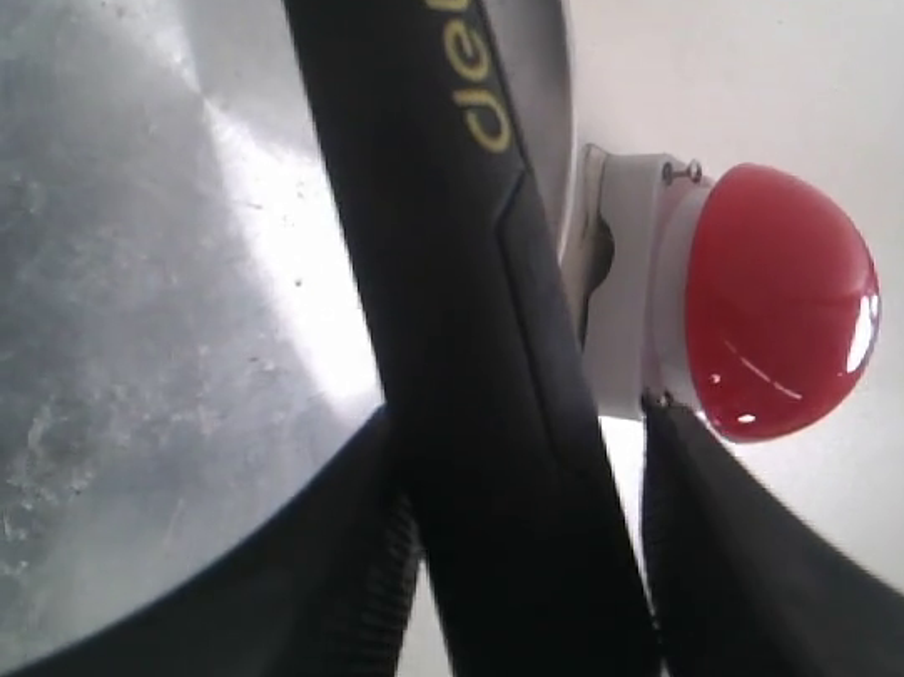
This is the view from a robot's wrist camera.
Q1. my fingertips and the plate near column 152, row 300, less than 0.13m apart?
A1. Yes.

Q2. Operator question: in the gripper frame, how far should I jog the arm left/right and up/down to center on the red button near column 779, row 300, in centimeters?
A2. Right 6.9cm / down 2.5cm.

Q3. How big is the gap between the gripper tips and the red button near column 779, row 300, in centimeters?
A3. 13.5cm.

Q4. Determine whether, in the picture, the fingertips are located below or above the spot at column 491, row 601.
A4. Above.

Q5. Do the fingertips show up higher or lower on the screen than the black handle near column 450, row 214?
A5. Lower.

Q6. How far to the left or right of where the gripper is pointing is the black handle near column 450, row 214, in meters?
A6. Left 0.011m.

